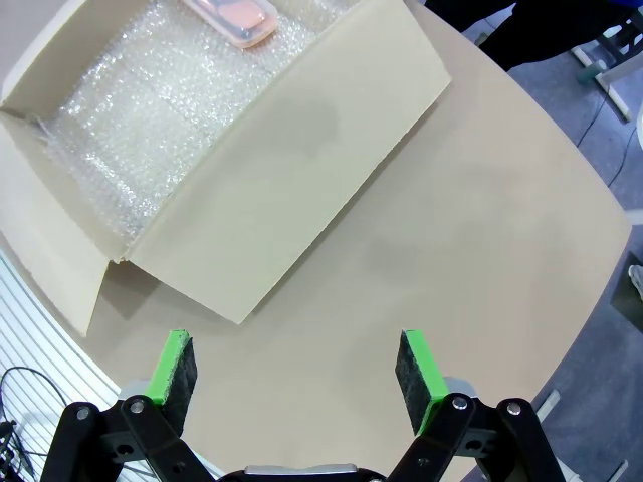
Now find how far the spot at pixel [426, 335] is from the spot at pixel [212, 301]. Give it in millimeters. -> 225 millimeters
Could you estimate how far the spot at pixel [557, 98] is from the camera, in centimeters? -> 130 centimeters
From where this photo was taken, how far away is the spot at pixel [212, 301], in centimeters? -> 32 centimeters
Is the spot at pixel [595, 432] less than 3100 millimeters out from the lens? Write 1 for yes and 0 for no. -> 1
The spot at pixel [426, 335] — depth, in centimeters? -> 37 centimeters
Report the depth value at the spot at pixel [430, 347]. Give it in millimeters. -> 375 millimeters
